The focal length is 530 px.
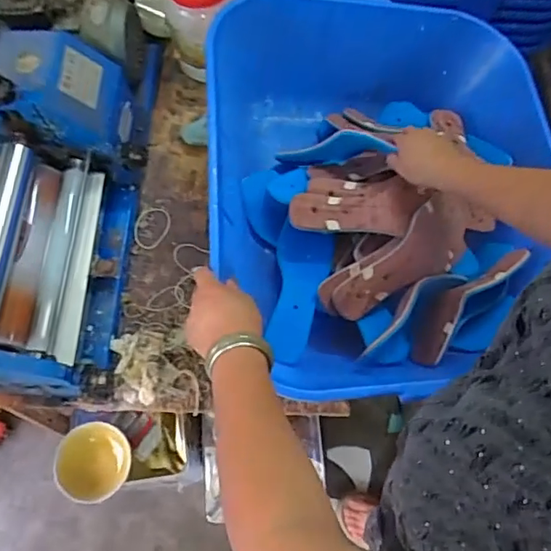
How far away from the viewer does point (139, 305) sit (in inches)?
32.90

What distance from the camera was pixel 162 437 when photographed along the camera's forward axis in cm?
108.4

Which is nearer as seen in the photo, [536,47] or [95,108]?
[95,108]

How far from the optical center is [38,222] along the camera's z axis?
74.9 centimetres

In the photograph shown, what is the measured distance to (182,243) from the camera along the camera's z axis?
88.4 centimetres

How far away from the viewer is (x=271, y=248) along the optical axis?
81.9 cm

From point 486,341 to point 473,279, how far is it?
0.302 feet

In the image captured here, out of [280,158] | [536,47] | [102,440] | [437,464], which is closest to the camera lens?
[437,464]

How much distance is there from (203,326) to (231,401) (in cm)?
11.1

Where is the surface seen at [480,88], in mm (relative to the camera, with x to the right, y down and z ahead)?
(338, -308, 879)

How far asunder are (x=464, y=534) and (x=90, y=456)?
944mm

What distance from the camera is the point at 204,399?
789 millimetres

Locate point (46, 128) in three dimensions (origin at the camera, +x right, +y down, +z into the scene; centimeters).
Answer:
(-31.9, -20.5, 74.4)

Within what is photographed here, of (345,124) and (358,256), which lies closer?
(358,256)

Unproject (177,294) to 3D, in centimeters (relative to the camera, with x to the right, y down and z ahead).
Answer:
(-15.4, 3.0, 84.1)

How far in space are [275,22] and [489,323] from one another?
0.560m

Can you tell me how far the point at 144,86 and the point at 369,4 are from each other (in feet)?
1.334

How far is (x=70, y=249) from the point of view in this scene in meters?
0.772

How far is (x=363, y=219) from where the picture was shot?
0.736m

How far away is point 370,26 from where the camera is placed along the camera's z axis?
87.0cm

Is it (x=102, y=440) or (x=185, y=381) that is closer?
(x=185, y=381)

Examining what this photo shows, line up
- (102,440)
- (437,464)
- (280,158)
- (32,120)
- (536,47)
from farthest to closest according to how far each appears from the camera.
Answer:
(536,47)
(102,440)
(280,158)
(32,120)
(437,464)

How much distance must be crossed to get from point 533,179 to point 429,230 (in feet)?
0.595
